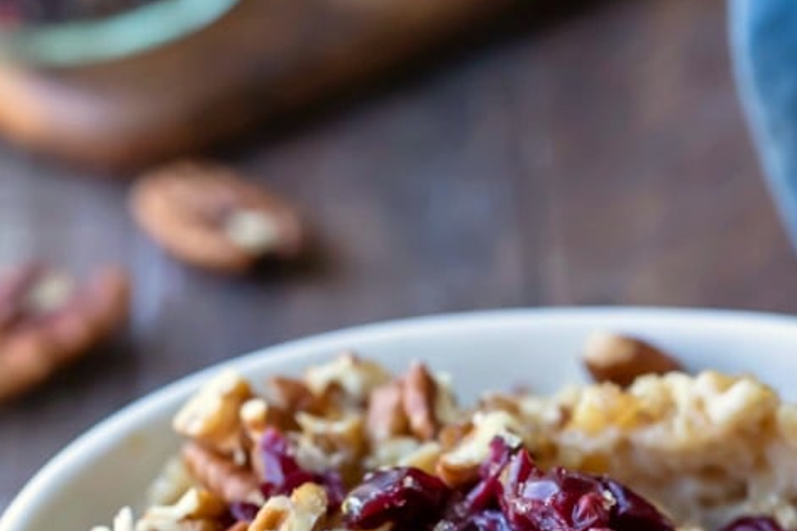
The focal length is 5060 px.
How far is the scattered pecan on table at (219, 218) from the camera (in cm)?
78.7
